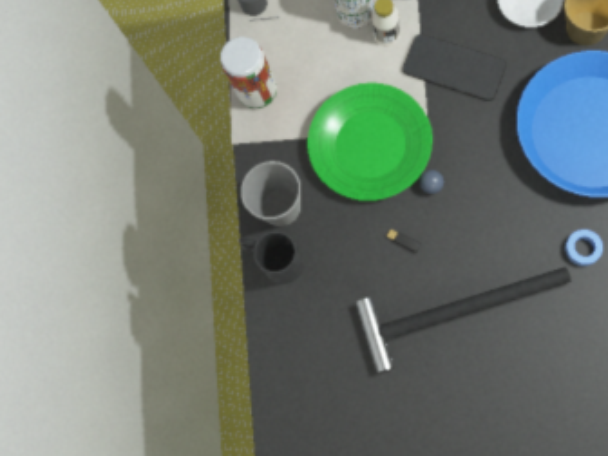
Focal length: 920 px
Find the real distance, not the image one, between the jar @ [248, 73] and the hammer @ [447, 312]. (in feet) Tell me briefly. Roughly 1.5 feet.
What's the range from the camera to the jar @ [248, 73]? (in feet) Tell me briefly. 4.6 feet, roughly.
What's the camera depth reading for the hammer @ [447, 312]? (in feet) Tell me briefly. 4.5 feet.
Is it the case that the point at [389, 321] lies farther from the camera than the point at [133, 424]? No.
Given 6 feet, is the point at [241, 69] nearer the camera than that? Yes.
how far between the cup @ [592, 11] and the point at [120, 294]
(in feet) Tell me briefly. Best guess: 3.1 feet.
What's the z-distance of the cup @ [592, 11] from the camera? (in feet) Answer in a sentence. I'd say 4.9 feet.
